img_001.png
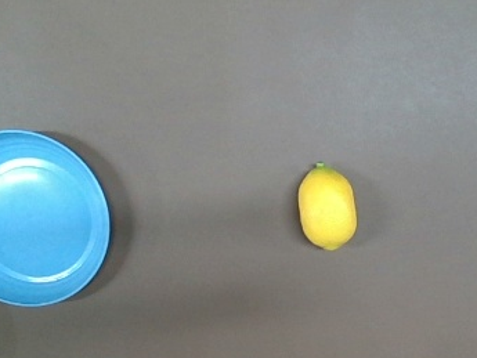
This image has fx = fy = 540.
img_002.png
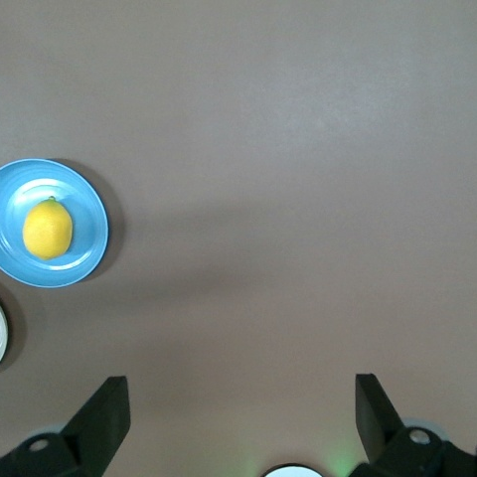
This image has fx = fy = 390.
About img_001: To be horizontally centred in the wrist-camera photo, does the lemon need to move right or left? Left
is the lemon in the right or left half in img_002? Left
